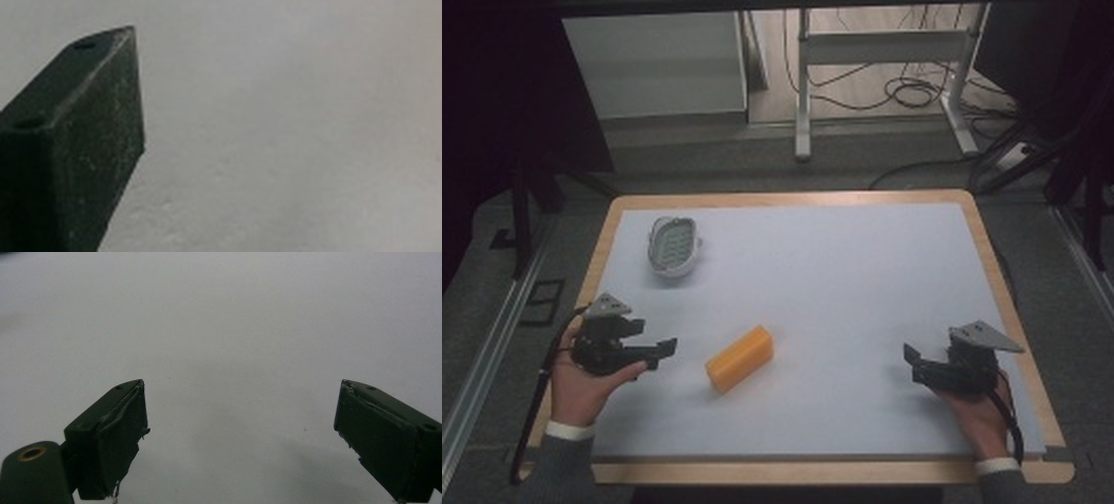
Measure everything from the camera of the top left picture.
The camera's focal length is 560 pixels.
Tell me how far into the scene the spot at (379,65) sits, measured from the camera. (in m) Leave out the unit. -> 0.193
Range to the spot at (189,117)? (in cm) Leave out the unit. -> 18.3
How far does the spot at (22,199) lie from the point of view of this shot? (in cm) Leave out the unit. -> 7.8
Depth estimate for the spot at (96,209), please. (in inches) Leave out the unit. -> 3.6
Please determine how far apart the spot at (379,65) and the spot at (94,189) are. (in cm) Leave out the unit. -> 13.1
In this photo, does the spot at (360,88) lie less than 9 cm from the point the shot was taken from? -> No.
